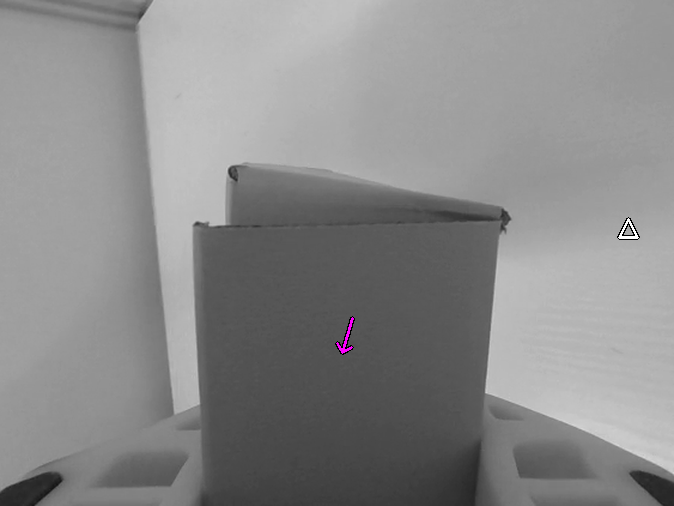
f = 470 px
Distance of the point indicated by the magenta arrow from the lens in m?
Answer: 0.064 m
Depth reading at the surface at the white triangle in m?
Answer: 0.192 m
